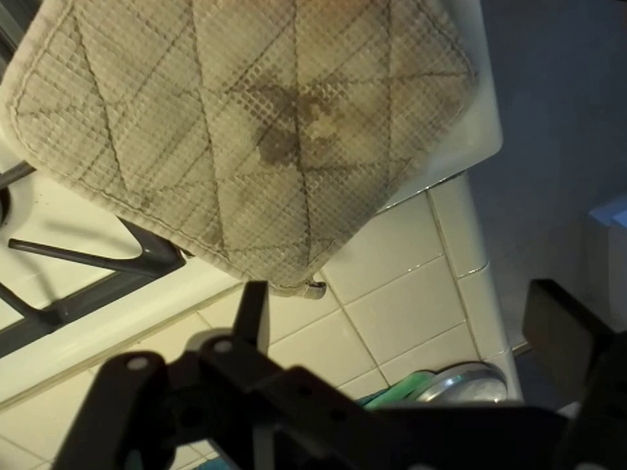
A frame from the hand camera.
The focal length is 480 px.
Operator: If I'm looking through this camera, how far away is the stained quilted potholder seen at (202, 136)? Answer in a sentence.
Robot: The distance between the lens and the stained quilted potholder seen at (202, 136) is 248 mm.
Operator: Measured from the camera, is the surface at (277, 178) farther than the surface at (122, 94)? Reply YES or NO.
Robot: YES
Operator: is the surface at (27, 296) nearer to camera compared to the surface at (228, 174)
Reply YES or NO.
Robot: NO
